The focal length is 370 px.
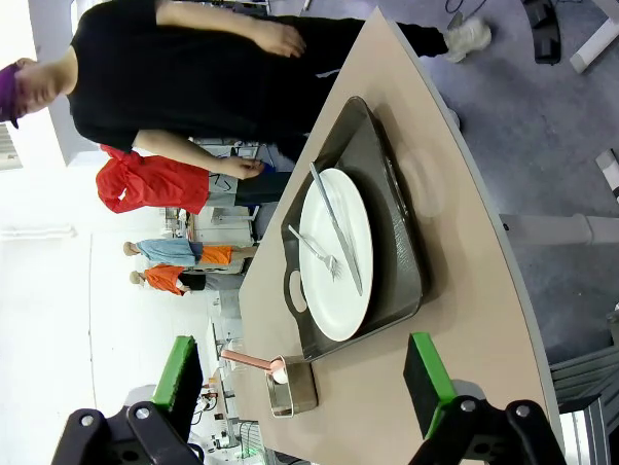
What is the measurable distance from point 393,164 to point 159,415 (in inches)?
15.79

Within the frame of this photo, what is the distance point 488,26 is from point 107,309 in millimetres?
4498

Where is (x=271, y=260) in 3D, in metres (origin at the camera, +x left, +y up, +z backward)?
(0.096, -0.072, -0.950)

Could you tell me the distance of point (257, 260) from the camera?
1093 mm

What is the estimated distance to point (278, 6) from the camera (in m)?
3.665

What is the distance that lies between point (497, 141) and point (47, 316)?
4.626 m

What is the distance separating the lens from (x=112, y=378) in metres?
3.655

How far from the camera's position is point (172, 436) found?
0.260ft

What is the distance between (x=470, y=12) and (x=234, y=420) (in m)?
3.870

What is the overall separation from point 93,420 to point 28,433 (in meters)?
4.725

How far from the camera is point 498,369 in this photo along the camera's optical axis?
0.285 meters

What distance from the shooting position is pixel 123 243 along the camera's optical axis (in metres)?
4.355

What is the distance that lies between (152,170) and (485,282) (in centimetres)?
251.9

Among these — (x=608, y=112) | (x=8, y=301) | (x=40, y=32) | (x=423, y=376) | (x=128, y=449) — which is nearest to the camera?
(x=128, y=449)

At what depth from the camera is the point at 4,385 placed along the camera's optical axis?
2.970 metres

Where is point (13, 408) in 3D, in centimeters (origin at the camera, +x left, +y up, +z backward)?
(337.1, -196.1, -291.5)

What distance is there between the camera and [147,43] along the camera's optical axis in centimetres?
80.1

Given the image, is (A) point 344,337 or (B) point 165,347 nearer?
(A) point 344,337

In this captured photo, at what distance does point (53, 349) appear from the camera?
3449 millimetres

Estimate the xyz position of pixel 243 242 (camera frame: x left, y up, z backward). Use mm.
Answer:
(880, -127, -4910)

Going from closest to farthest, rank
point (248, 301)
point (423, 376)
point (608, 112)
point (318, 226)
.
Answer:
point (423, 376)
point (318, 226)
point (608, 112)
point (248, 301)

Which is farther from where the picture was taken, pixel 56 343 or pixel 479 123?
pixel 56 343

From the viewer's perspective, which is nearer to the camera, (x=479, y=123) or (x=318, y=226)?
(x=318, y=226)
